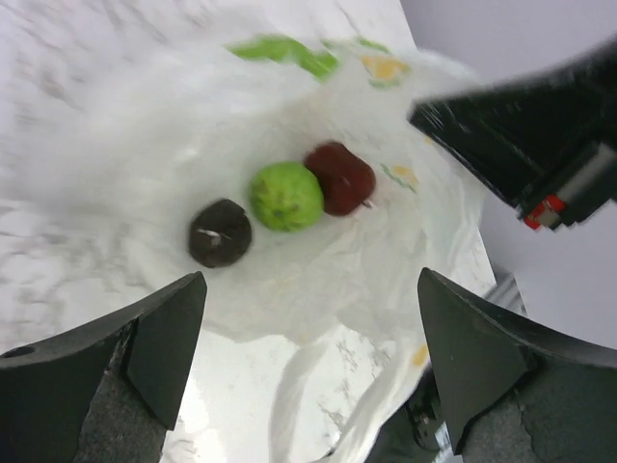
Prompt: distance from camera to the green fruit located at (x=286, y=196)?
Response: 36.5 centimeters.

Prompt: To pick up the green fruit located at (x=286, y=196), how wide is it across?
Response: 7.1 centimeters.

Prompt: Which of the dark red fruit located at (x=339, y=177) and the black fruit located at (x=220, y=232) is at the greater distance from the camera?
Response: The dark red fruit.

